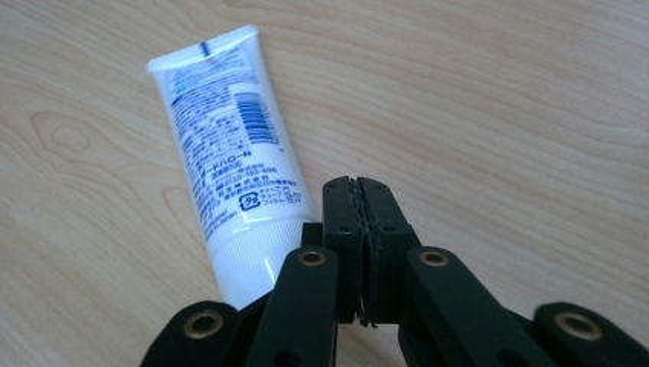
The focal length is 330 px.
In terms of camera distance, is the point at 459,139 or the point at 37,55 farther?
the point at 37,55

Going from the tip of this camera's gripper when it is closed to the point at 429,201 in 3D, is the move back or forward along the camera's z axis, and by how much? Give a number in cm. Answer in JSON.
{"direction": "forward", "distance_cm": 2.9}

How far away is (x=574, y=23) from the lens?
17.8 centimetres

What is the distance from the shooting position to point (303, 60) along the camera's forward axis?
0.595 feet

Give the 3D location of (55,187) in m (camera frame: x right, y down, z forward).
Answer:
(-0.129, 0.002, 0.159)

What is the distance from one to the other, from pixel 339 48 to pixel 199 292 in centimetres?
14.2

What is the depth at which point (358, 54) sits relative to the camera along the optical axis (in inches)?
7.10

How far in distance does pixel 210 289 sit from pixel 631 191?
0.578 feet

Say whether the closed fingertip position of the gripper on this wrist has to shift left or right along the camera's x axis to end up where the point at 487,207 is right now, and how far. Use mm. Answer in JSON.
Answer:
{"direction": "right", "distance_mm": 59}

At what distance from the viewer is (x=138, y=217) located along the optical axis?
0.15 metres

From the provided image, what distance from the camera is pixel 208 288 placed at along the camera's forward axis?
0.13m

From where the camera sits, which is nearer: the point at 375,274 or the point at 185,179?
the point at 375,274

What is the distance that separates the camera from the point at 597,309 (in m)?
0.12

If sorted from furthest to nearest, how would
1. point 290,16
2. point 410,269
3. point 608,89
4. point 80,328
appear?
point 290,16, point 608,89, point 80,328, point 410,269

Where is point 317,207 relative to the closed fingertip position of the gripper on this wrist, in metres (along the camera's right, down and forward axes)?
(-0.011, 0.003, 0.024)

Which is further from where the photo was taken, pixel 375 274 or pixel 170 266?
pixel 170 266

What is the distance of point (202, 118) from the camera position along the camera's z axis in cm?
15.1

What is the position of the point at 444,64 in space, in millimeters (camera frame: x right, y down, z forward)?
(63, -62, 172)

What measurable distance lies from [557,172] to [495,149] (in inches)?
1.05

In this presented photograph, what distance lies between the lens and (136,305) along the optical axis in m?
0.13

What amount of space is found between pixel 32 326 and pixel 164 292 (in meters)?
0.05

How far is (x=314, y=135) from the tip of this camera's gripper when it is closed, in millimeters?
58

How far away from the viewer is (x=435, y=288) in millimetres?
62

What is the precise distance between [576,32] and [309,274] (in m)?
0.20

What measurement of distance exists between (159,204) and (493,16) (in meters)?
0.20

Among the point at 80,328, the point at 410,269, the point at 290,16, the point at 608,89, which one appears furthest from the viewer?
the point at 290,16

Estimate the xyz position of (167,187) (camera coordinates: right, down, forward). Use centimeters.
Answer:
(-7.2, 0.2, 15.4)
